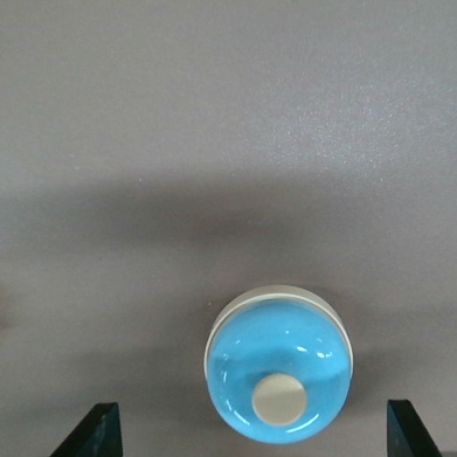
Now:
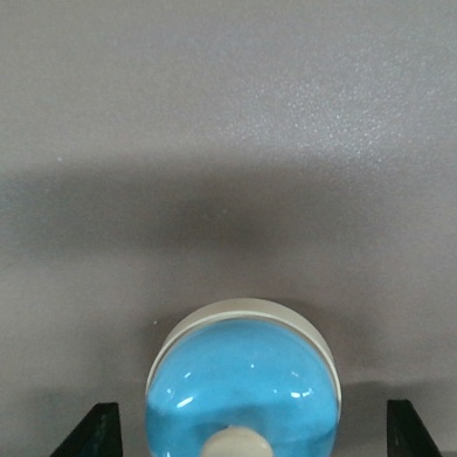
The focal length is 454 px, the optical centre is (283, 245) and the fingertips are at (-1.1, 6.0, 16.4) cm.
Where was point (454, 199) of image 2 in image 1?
[438, 209]
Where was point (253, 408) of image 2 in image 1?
[290, 362]
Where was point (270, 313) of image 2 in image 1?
[299, 295]
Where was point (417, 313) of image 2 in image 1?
[410, 296]
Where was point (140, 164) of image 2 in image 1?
[200, 183]
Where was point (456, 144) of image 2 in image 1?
[439, 167]
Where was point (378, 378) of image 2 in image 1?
[380, 346]
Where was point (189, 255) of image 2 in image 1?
[237, 252]
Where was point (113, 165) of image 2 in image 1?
[179, 184]
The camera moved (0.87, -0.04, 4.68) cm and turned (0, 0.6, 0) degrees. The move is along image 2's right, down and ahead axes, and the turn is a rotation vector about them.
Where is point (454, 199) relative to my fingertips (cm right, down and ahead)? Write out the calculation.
In image 1: (438, 209)
Lens distortion: small
With the camera's turn undone = (438, 209) rotated by (0, -0.6, 0) degrees = (433, 209)
Shift in x = 433 − 454 = -21 px
Pixels from centre = 433 − 283 = 150 px
Depth = (focal length × move right − pixels from centre × move ahead) / shift = (454 × 0.87 − 150 × 4.68) / (-21) = (394.98 − 702) / (-21) = -307.02 / (-21) = 14.6 cm
Right of the camera = (x − centre x) × depth / focal length = (454 − 283) × 14.6 / 454 = 5.5 cm
Down from the camera = (y − centre y) × depth / focal length = (199 − 245) × 14.6 / 454 = -1.5 cm
From the fingertips = (right, down, depth) − fingertips = (5.5, -1.5, 14.6) − (-1.1, 6.0, 16.4) = (6.6, -7.5, -1.8) cm
Between the fingers? no
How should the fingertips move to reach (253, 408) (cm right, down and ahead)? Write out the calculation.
In image 1: (290, 362)
Lens distortion: small
With the camera's turn undone = (290, 362) rotated by (0, -0.6, 0) degrees = (285, 362)
Shift in y = 362 − 408 = -46 px
Pixels from centre = 362 − 245 = 117 px
Depth = (focal length × move down − pixels from centre × move ahead) / shift = (454 × (-0.04) − 117 × 4.68) / (-46) = (-18.16 − 547.56) / (-46) = -565.72 / (-46) = 12.3 cm
Right of the camera = (x − centre x) × depth / focal length = (253 − 283) × 12.3 / 454 = -0.8 cm
Down from the camera = (y − centre y) × depth / focal length = (408 − 245) × 12.3 / 454 = 4.4 cm
From the fingertips = (right, down, depth) − fingertips = (-0.8, 4.4, 12.3) − (-1.1, 6.0, 16.4) = (0.3, -1.6, -4.1) cm
Between the fingers? no
